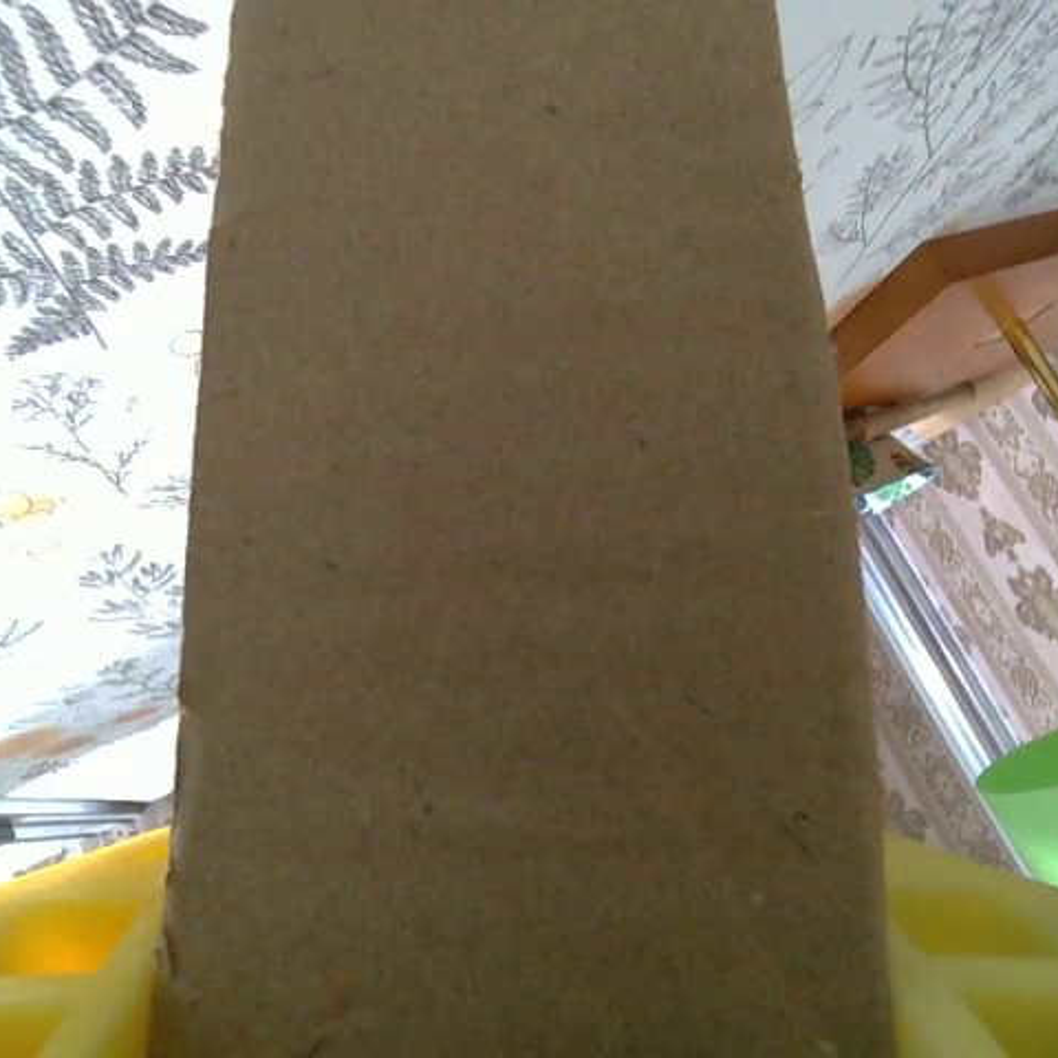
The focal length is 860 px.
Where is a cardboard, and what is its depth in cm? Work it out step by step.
Pixel: (525, 787)
Edge pixels: (192, 529), (854, 529)
Span in the image = 854 − 192 = 662 px
Real span ≈ 4.8 cm
Distance from the camera = focal length × real span / span in the image = 860 × 4.8 / 662 = 6.2 cm
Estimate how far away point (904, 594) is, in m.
0.83
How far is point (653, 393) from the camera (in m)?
0.06
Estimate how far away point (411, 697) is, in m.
0.06
